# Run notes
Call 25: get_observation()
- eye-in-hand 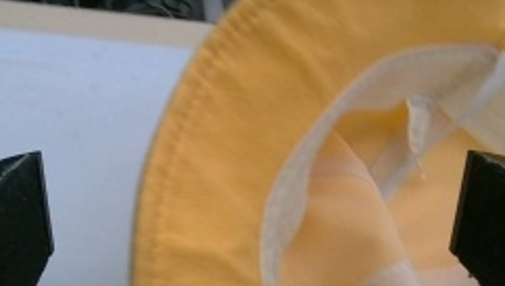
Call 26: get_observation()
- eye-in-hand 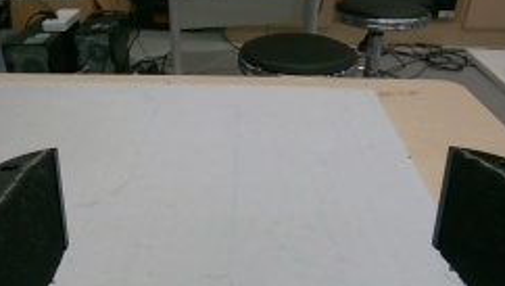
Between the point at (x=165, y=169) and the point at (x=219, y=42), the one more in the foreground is the point at (x=165, y=169).
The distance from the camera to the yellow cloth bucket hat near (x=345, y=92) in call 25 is 134 millimetres.
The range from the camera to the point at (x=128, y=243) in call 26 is 245 millimetres.
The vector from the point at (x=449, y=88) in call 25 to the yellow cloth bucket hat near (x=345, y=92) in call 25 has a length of 69 millimetres.
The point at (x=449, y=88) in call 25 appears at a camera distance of 183 millimetres.
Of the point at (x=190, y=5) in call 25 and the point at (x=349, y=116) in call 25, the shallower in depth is the point at (x=349, y=116) in call 25.
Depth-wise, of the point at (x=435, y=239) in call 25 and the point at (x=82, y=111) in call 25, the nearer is the point at (x=435, y=239) in call 25.
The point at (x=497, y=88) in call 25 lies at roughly 183 millimetres from the camera.
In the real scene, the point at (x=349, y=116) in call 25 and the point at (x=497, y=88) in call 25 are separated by 57 millimetres, point to point.
